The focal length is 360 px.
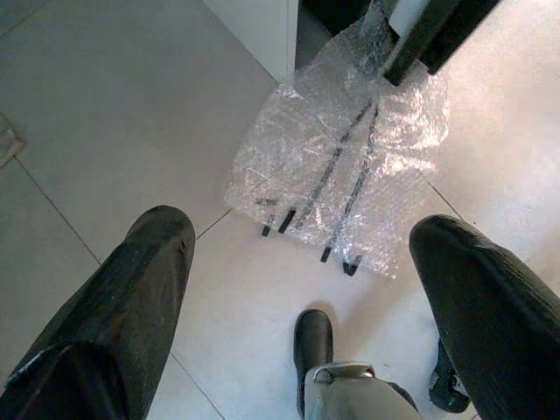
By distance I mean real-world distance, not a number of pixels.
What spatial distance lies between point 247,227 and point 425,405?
18.01 inches

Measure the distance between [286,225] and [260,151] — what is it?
5.77 inches

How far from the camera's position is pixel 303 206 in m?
0.656

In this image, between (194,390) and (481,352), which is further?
(194,390)

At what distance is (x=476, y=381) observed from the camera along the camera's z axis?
0.073 meters

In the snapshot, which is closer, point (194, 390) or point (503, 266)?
point (503, 266)

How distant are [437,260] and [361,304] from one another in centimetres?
58.9

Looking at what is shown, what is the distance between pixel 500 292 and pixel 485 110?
28.94 inches

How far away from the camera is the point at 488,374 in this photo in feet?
0.227

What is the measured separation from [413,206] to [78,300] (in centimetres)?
65.0

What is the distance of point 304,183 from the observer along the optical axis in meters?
0.656

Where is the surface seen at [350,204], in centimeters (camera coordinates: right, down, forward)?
(12.2, -0.8, 64.7)

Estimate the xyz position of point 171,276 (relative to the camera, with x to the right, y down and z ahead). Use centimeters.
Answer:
(-2.7, 1.6, 8.4)

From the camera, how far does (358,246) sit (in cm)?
64.4

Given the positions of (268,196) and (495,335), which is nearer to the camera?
(495,335)

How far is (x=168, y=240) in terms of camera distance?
0.082 metres

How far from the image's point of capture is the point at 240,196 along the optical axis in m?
0.671

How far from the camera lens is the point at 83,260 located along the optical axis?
0.697 metres

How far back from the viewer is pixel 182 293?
0.099 m

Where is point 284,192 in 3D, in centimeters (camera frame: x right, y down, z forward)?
(0.3, -3.1, 66.0)

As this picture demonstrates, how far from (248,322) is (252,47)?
519mm
